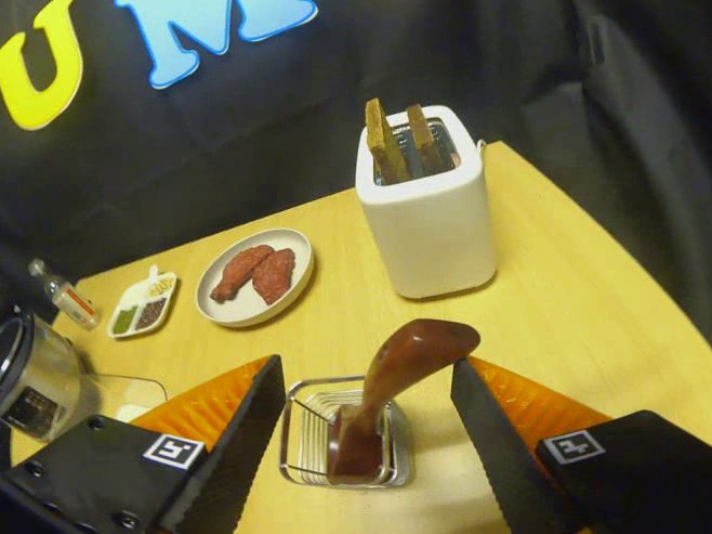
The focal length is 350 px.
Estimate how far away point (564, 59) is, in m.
0.633
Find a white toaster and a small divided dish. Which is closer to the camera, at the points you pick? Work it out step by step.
White toaster: pixel (430, 221), depth ~ 28.2 cm
Small divided dish: pixel (141, 304), depth ~ 51.0 cm
Depths: 28.2 < 51.0
Closer to the camera: white toaster
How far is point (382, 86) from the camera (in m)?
0.636
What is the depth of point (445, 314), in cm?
33.4
